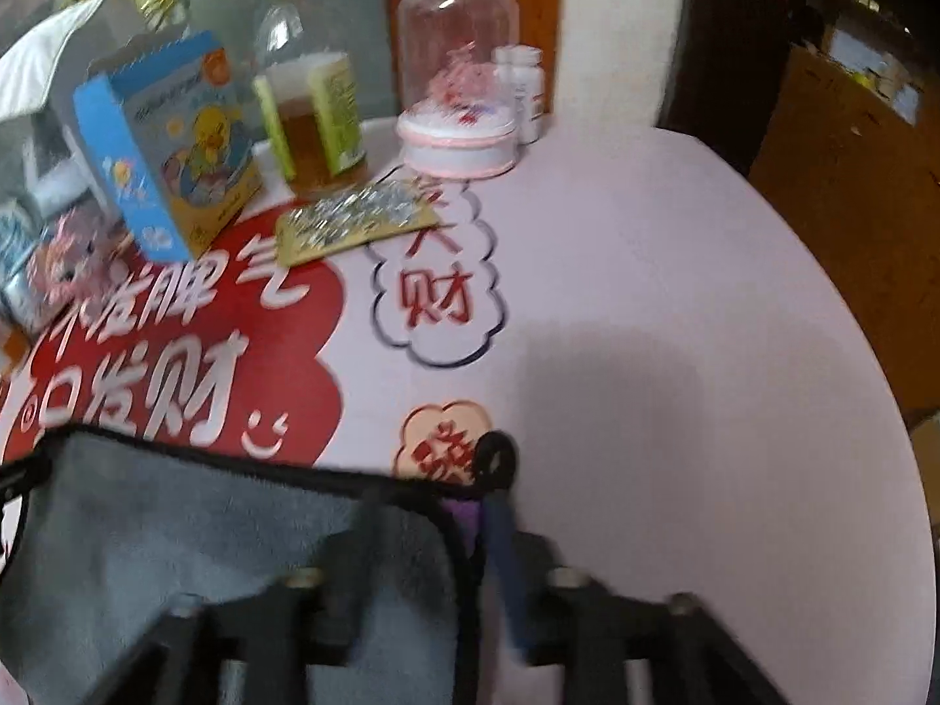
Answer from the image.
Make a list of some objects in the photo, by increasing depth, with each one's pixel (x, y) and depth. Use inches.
plastic bottle: [527, 76]; 10.4 in
gold foil packet: [349, 219]; 10.5 in

